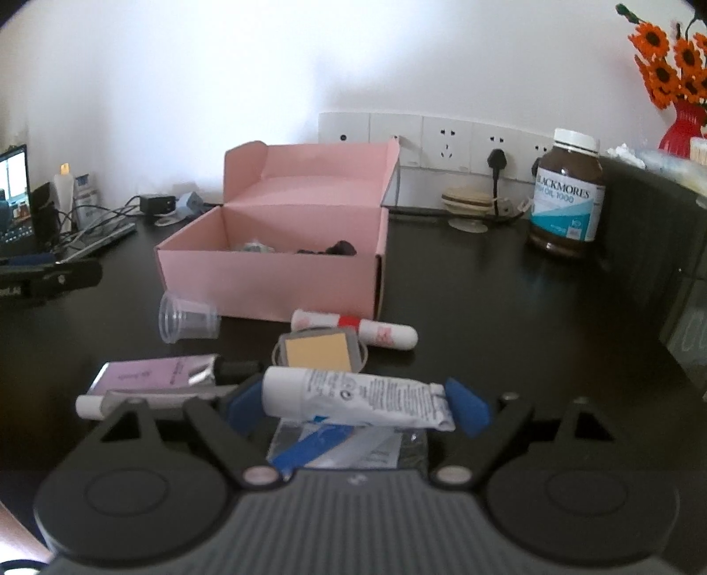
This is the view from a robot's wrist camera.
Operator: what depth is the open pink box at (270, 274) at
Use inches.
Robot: about 8.7 in
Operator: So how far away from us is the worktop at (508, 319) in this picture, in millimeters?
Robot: about 251 mm
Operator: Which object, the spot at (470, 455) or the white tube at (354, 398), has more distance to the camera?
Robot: the white tube at (354, 398)
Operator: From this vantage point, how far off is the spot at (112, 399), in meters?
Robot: about 0.143 m
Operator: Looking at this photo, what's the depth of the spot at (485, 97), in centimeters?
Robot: about 43.3 cm
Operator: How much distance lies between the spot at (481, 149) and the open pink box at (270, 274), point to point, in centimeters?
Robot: about 43.8 cm
